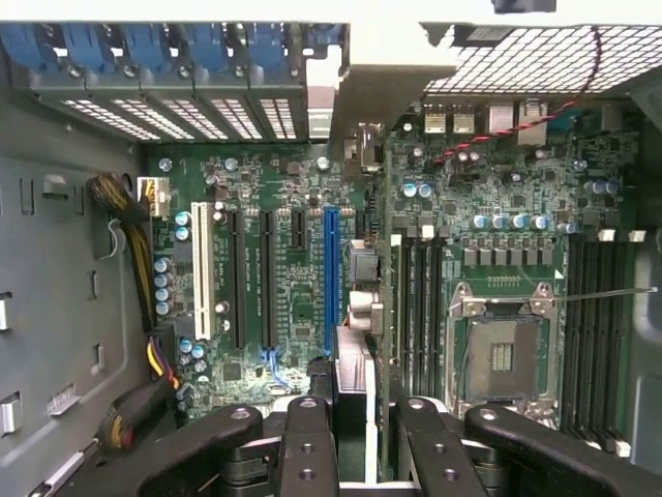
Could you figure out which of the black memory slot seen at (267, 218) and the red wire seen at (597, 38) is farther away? The black memory slot is further.
